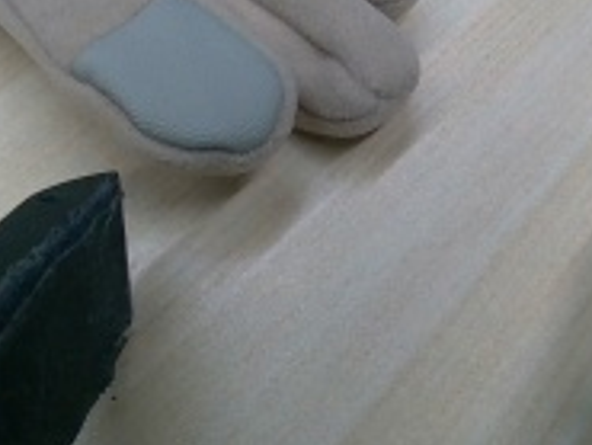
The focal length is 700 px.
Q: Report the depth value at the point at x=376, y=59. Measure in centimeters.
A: 10.9 centimeters from the camera.
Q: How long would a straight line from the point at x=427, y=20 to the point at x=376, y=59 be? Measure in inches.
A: Best guess: 1.0 inches.
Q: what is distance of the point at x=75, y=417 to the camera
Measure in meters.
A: Looks like 0.079 meters.
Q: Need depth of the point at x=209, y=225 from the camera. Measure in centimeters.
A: It's 11.4 centimeters away.
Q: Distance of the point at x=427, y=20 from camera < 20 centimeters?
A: Yes.
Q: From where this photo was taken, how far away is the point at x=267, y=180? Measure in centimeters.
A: It's 11.6 centimeters away.
